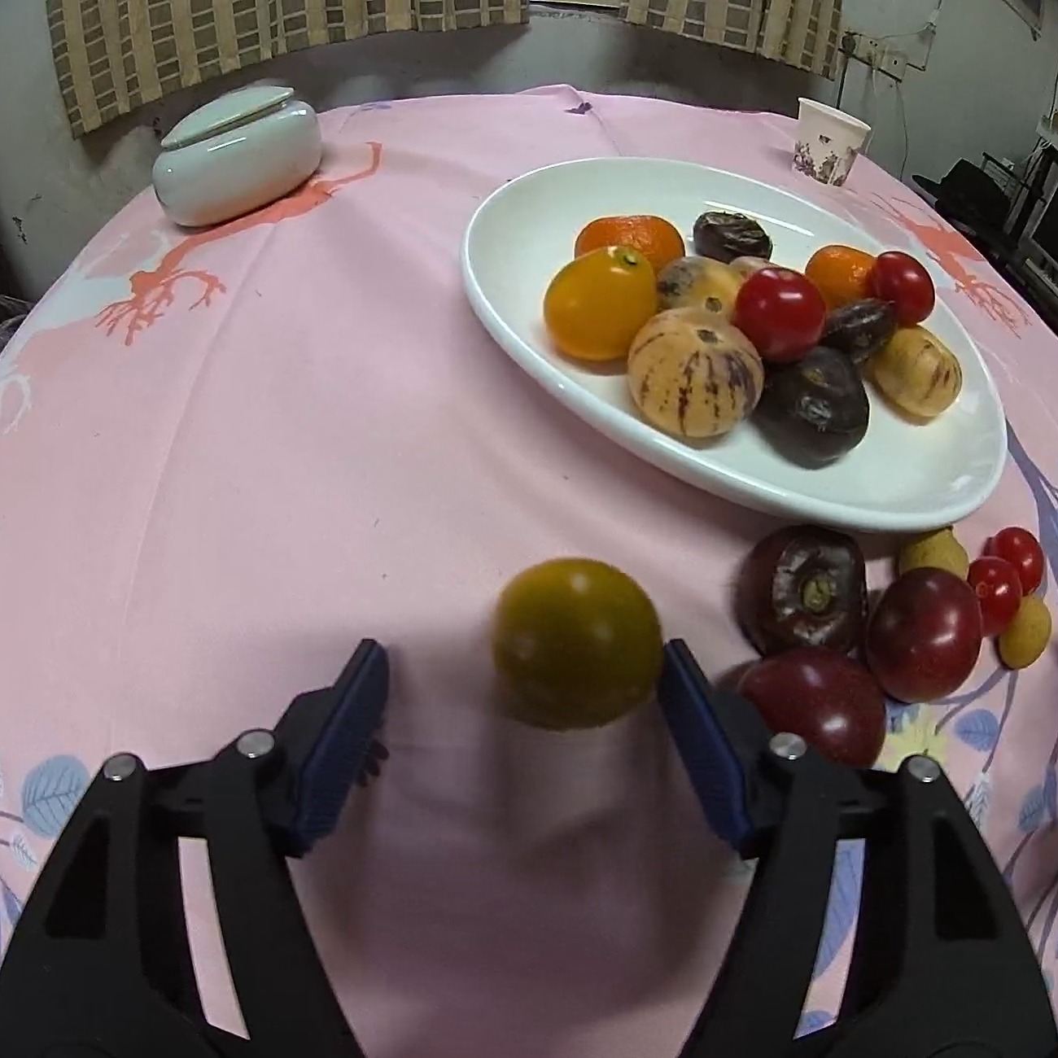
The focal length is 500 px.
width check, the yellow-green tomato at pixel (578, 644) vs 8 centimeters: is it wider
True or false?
False
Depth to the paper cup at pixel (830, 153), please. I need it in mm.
It's about 290 millimeters away.
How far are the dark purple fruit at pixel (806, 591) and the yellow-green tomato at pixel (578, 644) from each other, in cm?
I'd say 6.9 centimeters.
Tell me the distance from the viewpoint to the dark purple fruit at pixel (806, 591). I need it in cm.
It's roughly 11.8 centimeters from the lens.
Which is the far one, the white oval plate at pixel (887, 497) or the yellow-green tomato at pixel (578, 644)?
The white oval plate is further.
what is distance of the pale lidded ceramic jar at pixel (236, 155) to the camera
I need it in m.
Maybe 0.231 meters.
